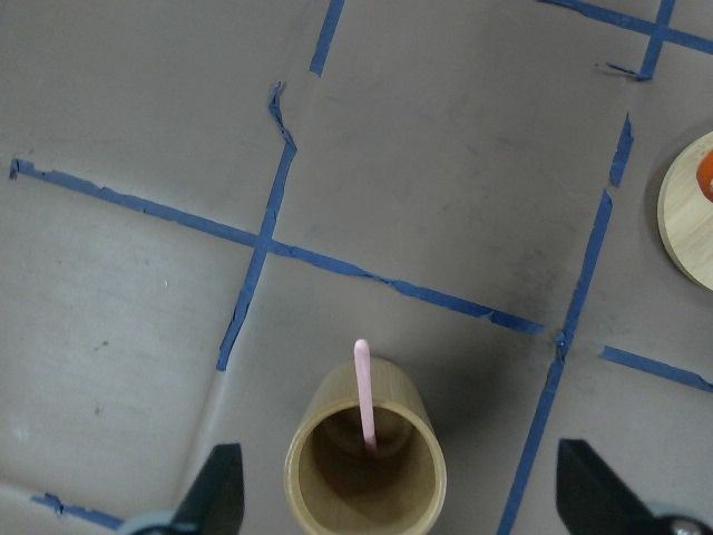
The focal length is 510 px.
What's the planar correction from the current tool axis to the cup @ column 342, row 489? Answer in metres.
The gripper should go 0.023 m left and 0.095 m down.
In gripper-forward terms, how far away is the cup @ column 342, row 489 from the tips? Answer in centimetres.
15.4 cm forward.
